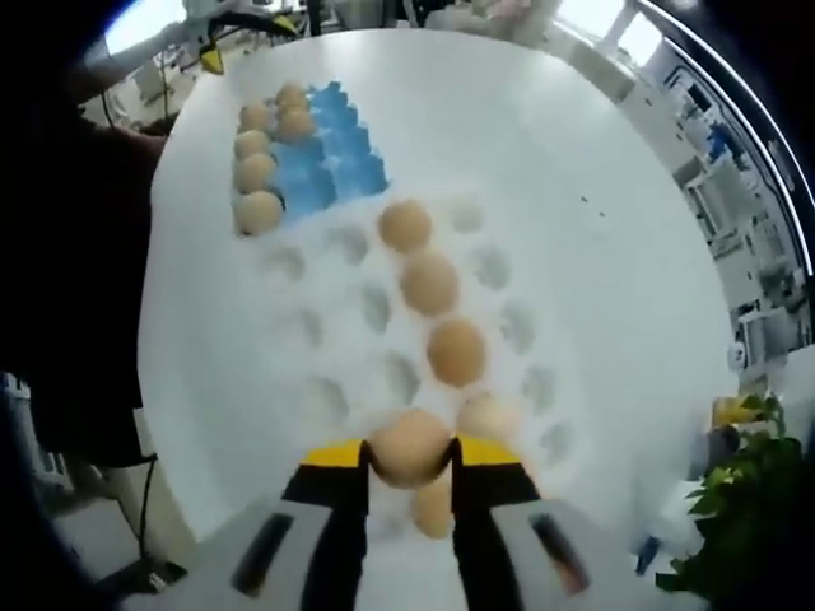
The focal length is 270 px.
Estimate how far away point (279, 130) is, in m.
0.20
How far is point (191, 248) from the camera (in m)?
0.20
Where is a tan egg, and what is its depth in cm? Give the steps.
Location: (456, 349)
Edge pixels: (445, 322), (469, 382)
Span in pixels = √((469 - 445)² + (382 - 322)²) = 65 px
Real span ≈ 4.3 cm
Distance from the camera = focal length · real span / span in pixels = 270 · 4.3 / 65 = 17.9 cm
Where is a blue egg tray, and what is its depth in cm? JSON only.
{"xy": [329, 168], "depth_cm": 20.6}
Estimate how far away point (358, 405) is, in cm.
16.8
